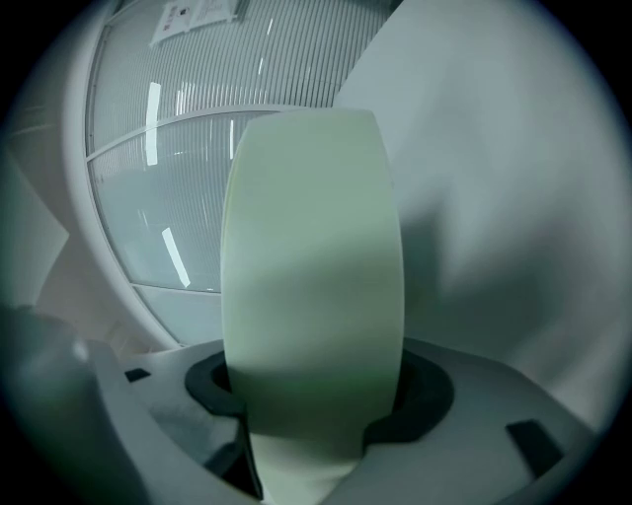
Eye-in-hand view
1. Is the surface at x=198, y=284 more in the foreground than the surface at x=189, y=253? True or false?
false
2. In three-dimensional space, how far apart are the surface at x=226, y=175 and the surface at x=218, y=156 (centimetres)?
9.2 cm
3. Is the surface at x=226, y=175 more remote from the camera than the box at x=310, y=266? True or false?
true
